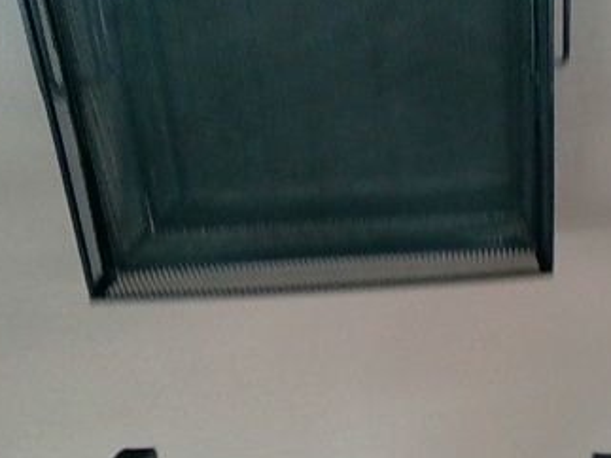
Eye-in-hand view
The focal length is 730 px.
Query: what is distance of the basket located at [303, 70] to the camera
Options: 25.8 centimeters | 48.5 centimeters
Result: 48.5 centimeters
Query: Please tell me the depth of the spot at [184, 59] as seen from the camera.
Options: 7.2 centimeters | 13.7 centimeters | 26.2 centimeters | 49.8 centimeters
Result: 49.8 centimeters
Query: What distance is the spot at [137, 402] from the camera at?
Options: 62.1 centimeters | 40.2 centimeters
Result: 62.1 centimeters
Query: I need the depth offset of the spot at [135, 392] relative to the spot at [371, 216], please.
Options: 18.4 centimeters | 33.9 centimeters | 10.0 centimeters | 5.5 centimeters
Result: 10.0 centimeters
